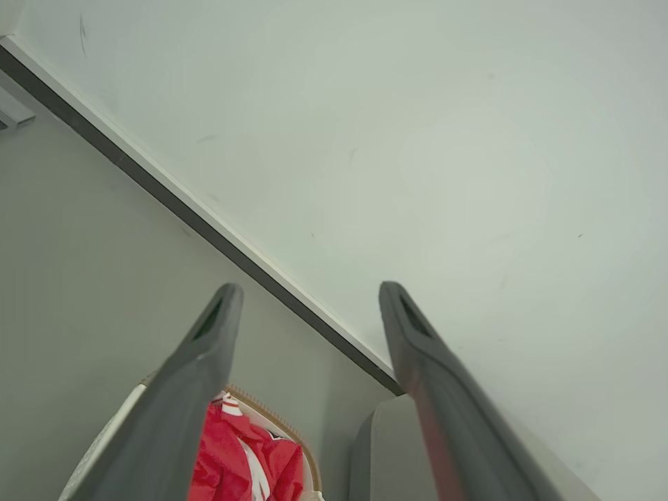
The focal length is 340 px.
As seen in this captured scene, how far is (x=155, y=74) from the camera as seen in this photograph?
0.580 meters

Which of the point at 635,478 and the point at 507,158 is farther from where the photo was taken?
the point at 635,478

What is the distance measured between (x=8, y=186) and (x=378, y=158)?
0.617 m

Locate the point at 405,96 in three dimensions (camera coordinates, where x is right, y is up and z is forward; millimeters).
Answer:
(116, 251, 574)

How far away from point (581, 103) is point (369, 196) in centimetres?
35.9

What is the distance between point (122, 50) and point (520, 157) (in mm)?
712

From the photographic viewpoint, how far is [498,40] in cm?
52.3

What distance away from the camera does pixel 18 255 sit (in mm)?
448

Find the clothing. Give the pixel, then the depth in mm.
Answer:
[248,459], 391 mm

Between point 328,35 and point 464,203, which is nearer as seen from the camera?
point 328,35

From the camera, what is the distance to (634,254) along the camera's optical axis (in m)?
0.693

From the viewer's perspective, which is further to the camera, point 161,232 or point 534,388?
point 534,388

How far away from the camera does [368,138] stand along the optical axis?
0.616 m

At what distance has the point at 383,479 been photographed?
585 mm

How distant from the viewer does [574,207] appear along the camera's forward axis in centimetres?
65.4

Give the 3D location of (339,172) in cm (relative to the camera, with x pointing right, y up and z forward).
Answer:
(1.1, 14.9, 65.6)

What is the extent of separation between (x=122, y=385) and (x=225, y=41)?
1.847 feet

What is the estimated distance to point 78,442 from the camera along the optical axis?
38.4 centimetres
